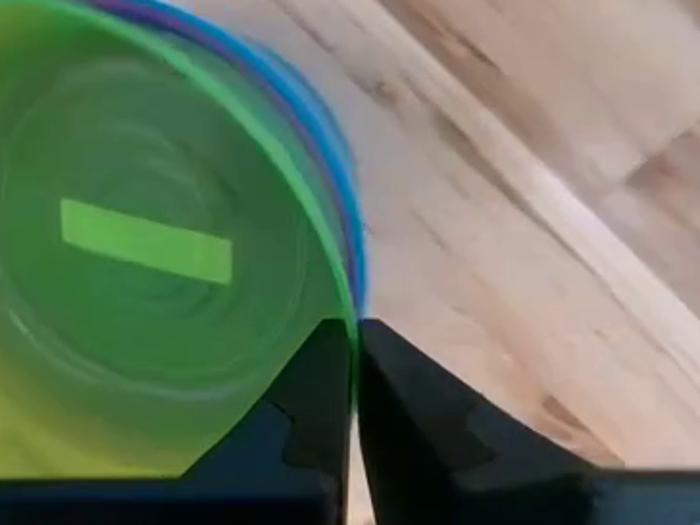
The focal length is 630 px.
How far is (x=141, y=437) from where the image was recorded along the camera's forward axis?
0.144 metres

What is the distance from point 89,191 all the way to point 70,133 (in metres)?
0.013

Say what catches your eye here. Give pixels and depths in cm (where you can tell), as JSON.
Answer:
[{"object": "green bowl", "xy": [37, 239], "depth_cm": 13.7}, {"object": "teal blue bowl", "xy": [316, 122]}]

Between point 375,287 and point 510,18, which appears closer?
point 510,18

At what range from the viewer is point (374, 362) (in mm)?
88

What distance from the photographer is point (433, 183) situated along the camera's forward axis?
0.171 m

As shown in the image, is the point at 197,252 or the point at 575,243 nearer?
the point at 197,252

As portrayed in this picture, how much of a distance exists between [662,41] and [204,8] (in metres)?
0.113

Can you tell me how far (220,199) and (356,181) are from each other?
53 mm

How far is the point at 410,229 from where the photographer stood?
17.8 centimetres

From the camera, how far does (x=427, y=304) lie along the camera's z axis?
18.7 cm

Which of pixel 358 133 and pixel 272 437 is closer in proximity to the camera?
pixel 272 437

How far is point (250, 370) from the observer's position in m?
0.144

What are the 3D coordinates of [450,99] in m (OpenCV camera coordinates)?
(0.025, -0.042, 0.161)

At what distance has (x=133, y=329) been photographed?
14.4cm

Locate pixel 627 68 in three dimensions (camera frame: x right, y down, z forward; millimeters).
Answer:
(65, -46, 151)

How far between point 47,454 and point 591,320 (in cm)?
14.4

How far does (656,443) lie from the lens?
19.1cm
